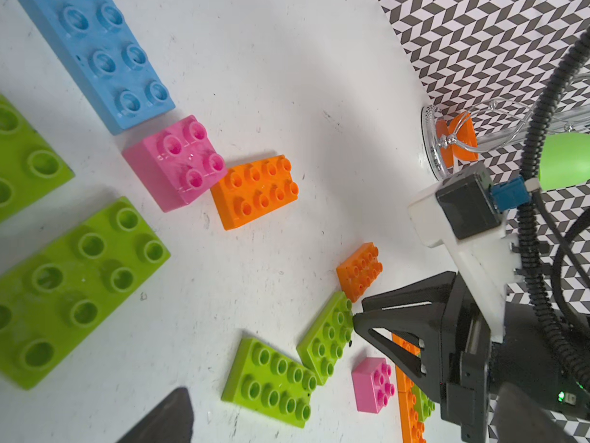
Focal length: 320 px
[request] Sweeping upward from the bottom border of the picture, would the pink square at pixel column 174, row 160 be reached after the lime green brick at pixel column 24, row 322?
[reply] yes
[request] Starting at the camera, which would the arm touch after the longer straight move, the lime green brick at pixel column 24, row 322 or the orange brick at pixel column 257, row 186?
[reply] the orange brick
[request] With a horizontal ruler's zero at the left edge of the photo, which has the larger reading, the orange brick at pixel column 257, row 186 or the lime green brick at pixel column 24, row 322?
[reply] the orange brick
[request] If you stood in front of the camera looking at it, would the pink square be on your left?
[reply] no
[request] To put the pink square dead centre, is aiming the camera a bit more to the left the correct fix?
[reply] yes
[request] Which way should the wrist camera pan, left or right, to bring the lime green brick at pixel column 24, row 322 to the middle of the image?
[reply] left
